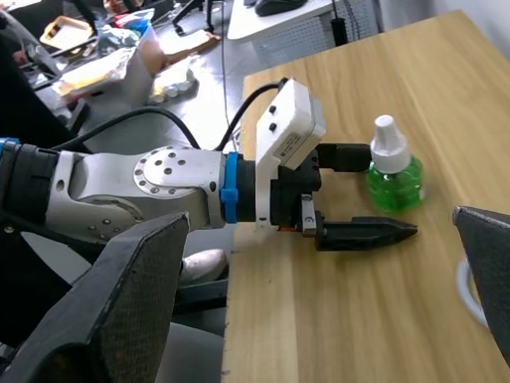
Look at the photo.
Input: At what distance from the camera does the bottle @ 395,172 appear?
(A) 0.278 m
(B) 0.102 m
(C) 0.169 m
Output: (A)
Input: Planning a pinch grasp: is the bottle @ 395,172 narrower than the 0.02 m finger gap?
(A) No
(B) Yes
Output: (A)
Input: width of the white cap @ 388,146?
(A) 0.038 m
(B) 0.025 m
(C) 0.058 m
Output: (B)
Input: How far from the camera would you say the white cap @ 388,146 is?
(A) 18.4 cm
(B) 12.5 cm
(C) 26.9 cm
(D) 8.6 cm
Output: (C)
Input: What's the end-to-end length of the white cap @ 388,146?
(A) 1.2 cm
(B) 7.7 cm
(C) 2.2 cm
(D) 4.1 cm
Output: (D)
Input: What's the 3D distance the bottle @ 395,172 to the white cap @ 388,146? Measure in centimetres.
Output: 2.1 cm
